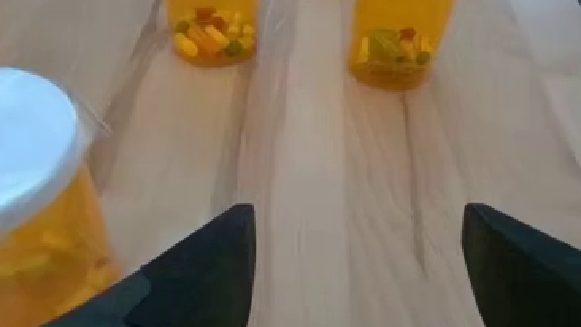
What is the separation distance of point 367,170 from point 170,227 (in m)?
0.072

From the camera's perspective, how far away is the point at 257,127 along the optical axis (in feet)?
0.660

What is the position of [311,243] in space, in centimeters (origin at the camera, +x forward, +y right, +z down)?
(16.7, 0.7, 2.6)

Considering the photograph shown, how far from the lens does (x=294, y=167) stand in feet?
0.617

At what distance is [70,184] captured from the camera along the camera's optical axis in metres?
0.106

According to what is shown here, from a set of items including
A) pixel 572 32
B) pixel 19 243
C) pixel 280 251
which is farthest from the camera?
pixel 572 32

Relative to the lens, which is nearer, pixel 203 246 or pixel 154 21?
pixel 203 246

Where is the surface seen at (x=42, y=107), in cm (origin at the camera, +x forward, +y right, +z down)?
(11.0, -5.2, -1.2)

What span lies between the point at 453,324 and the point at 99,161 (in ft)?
0.428

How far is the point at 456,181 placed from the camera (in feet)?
0.615

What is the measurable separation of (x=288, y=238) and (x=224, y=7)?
9.9 centimetres

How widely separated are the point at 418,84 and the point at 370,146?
44 mm

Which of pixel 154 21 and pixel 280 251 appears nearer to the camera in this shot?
pixel 280 251

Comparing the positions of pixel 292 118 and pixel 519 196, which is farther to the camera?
pixel 292 118

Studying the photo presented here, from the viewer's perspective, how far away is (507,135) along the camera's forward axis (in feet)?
0.673

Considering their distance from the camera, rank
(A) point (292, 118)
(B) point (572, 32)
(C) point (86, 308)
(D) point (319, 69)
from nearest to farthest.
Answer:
(C) point (86, 308)
(A) point (292, 118)
(D) point (319, 69)
(B) point (572, 32)

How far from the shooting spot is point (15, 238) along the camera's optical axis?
10.0 centimetres

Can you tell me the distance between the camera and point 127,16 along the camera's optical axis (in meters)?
0.245

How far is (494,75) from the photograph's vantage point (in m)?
0.230

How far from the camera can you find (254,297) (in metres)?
0.155

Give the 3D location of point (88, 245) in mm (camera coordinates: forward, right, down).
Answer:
(130, -50, 20)

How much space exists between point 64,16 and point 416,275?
19.7cm
